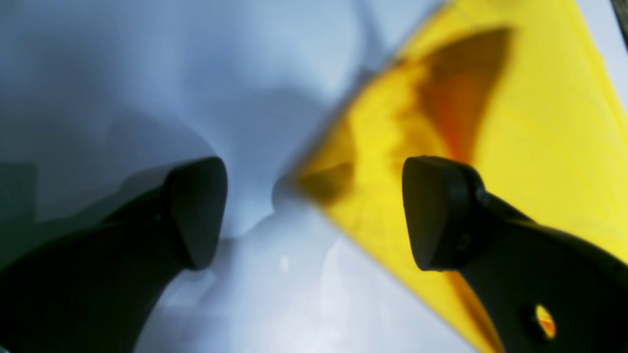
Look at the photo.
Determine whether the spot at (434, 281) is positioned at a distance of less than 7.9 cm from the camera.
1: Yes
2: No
2
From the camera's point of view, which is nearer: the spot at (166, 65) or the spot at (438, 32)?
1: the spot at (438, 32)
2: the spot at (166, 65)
2
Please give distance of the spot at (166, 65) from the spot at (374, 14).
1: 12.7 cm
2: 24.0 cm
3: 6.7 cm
1
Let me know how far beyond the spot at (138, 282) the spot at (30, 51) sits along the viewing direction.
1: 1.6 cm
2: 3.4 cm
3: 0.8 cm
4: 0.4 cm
2
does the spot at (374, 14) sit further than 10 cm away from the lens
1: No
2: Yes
2
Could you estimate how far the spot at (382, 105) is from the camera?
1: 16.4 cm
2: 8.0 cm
1
